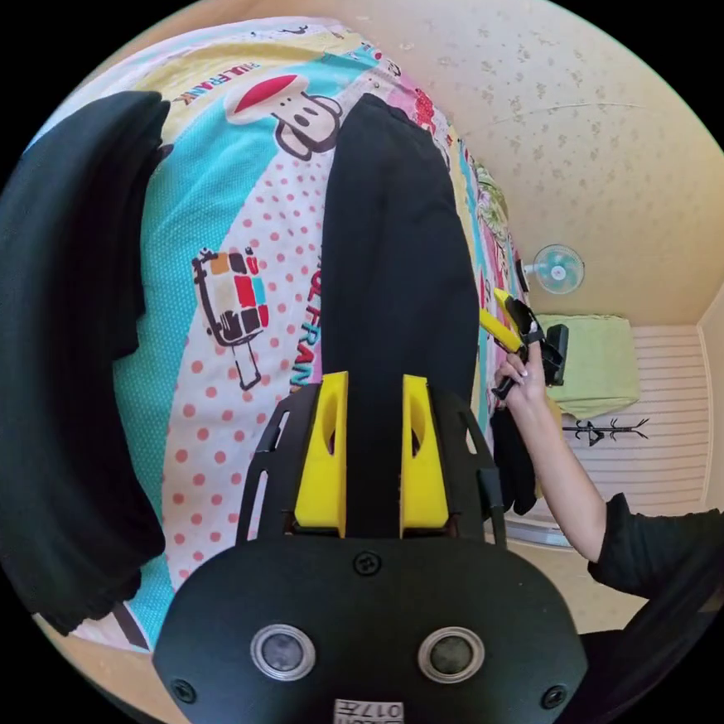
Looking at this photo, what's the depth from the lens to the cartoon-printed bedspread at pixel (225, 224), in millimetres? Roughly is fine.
144 millimetres
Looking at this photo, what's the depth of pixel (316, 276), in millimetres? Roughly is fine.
206 millimetres
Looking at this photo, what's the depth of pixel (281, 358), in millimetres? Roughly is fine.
176 millimetres
